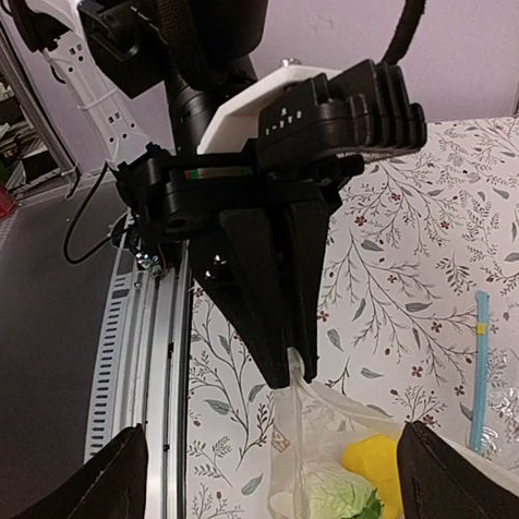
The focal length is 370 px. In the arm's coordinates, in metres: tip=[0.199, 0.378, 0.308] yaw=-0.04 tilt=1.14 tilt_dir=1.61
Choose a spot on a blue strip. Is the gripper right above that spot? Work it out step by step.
Blue strip: pixel (482, 298)
Where the gripper would land: (322, 493)
Offset right in the image ≈ 0.222 m
Offset up in the image ≈ 0.200 m
Image right, in the arm's axes = (cos(yaw), sin(yaw)) = (cos(-0.04), sin(-0.04)) = (0.999, -0.040)
Image up, in the arm's axes = (-sin(yaw), cos(yaw)) = (0.040, 0.999)
Move = offset right · image right + offset up · image up = 0.222 · (0.999, -0.040) + 0.200 · (0.040, 0.999) = (0.230, 0.191) m
Goal = tip + move = (0.199, 0.378) + (0.230, 0.191) = (0.429, 0.569) m
Distance to move = √(0.230² + 0.191²) = 0.299 m
Lined up (within 0.02 m)? 0.299 ≥ 0.02, so no
